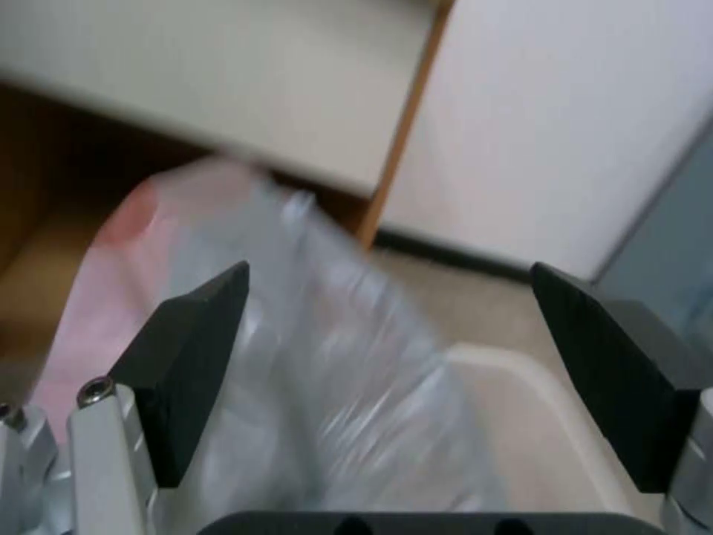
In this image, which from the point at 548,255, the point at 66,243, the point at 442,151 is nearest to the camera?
the point at 66,243

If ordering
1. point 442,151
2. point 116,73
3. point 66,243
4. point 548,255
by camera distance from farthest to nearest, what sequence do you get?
point 548,255
point 442,151
point 66,243
point 116,73

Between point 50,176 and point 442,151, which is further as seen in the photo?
point 442,151

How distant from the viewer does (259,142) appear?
33.3cm

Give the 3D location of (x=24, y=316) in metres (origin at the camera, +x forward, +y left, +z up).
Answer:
(0.395, 0.364, -0.041)

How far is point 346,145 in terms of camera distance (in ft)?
1.14

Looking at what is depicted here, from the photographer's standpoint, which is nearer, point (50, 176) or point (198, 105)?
point (198, 105)

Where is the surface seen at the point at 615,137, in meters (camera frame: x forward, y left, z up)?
(0.762, -0.543, 0.204)

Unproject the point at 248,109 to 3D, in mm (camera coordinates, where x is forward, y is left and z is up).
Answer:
(317, 95, 103)

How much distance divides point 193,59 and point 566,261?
92.9 centimetres

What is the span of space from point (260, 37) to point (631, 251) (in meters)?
1.02

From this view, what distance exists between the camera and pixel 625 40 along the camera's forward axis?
0.66 metres

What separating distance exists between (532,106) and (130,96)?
0.68 m

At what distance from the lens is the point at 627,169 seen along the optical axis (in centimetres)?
80.7

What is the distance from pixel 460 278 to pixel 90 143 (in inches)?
30.30

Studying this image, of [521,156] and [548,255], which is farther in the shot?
[548,255]

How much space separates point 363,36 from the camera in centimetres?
30.1

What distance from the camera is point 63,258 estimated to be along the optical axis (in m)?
0.45

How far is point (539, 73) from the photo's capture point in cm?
67.5

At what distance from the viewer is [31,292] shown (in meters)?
0.41

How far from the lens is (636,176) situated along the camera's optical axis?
0.82 meters

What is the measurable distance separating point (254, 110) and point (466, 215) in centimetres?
60.3

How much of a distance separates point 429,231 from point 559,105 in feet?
1.04
